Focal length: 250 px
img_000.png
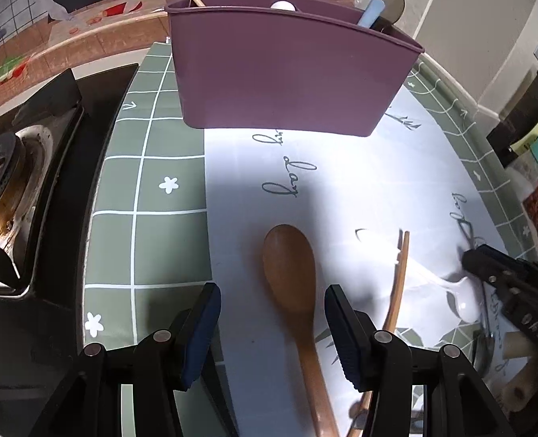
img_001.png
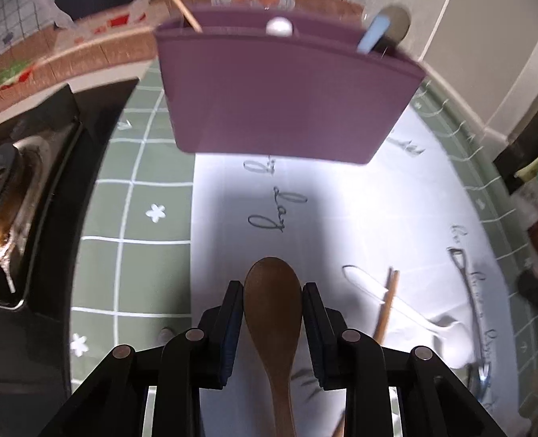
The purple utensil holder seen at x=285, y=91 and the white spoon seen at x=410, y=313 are 177 millimeters apart.
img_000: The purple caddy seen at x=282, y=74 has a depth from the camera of 153 millimeters.
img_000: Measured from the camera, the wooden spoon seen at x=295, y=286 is 132 millimeters away.
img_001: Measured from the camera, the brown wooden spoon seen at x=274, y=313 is 113 millimeters away.
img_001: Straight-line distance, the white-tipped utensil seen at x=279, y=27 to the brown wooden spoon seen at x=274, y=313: 197 millimeters.
